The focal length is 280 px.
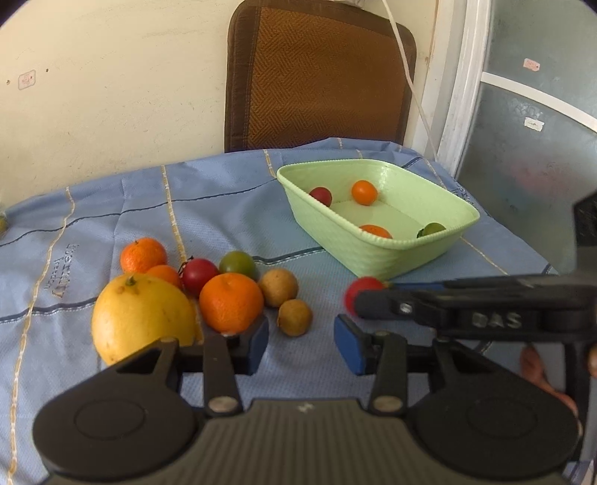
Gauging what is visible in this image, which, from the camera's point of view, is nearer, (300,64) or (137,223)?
(137,223)

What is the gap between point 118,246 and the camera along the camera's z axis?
232mm

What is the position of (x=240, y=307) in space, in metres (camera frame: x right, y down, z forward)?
(-0.039, 0.031, 0.163)

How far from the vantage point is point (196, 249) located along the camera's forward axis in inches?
9.55

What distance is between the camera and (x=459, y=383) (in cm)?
6.2

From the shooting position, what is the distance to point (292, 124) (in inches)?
16.68

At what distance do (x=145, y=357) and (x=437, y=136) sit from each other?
0.664 meters

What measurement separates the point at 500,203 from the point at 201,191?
1.806 ft

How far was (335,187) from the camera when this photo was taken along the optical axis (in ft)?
1.100

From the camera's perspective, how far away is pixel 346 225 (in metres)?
0.194

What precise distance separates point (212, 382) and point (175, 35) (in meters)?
0.426

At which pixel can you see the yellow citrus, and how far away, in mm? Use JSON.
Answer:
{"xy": [144, 317], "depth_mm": 118}

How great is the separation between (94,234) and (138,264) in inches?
5.16

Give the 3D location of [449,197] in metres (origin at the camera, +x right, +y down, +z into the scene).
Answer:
(0.167, -0.068, 0.288)

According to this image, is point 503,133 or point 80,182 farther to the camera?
point 503,133

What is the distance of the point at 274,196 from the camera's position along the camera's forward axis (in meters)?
0.343

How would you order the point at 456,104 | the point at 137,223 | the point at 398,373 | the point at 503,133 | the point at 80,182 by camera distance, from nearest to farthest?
the point at 398,373 → the point at 137,223 → the point at 80,182 → the point at 503,133 → the point at 456,104

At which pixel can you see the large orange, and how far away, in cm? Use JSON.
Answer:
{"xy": [231, 302], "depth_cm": 16.2}

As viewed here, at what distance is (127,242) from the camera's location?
0.779ft
